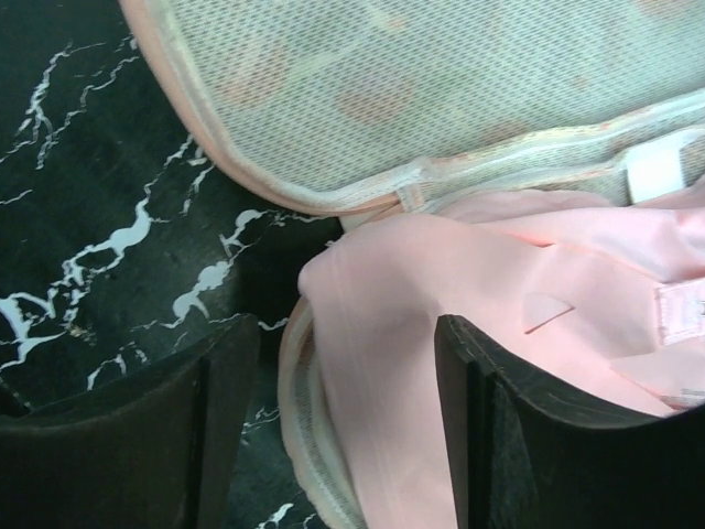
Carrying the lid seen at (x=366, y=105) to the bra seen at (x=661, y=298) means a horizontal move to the right in the frame.
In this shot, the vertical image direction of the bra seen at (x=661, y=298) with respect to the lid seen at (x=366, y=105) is down.
